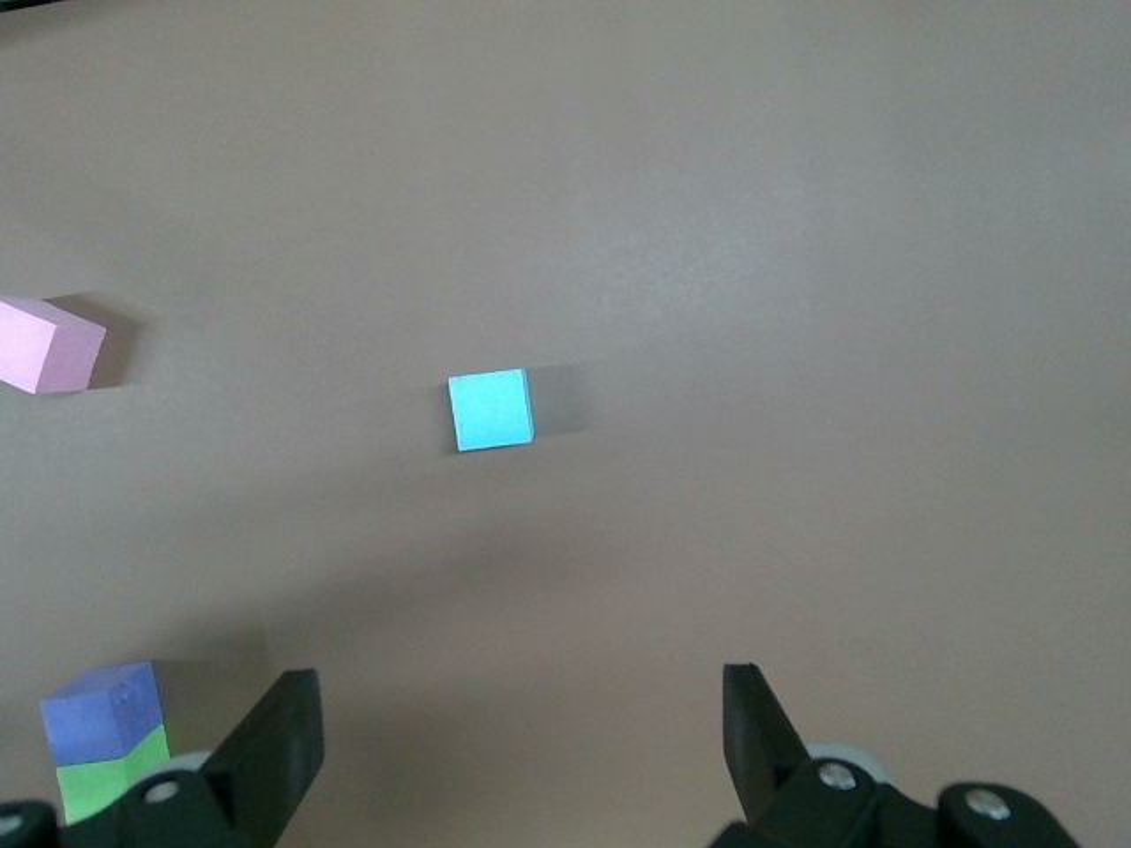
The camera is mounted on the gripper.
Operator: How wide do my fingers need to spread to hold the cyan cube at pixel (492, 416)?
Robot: about 62mm
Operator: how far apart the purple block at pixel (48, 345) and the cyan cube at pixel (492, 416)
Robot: about 362mm
